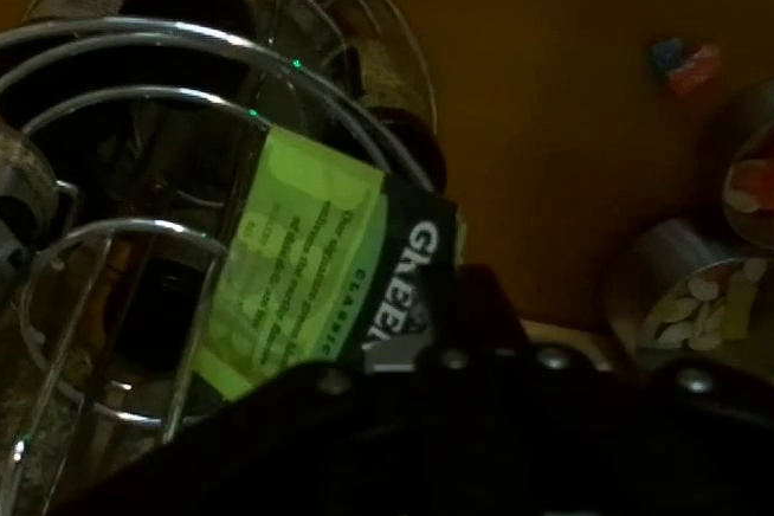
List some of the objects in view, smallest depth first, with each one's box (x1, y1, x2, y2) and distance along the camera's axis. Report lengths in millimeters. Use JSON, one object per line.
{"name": "red candy", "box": [665, 45, 722, 97], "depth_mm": 377}
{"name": "white candy", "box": [656, 298, 699, 323], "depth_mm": 432}

